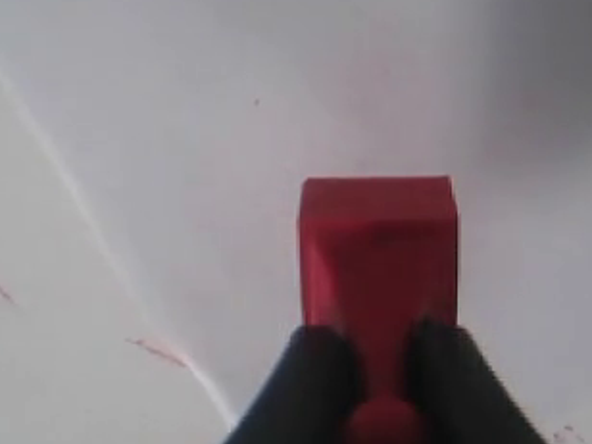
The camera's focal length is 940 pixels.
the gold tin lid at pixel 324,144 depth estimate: gold tin lid not found
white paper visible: 1
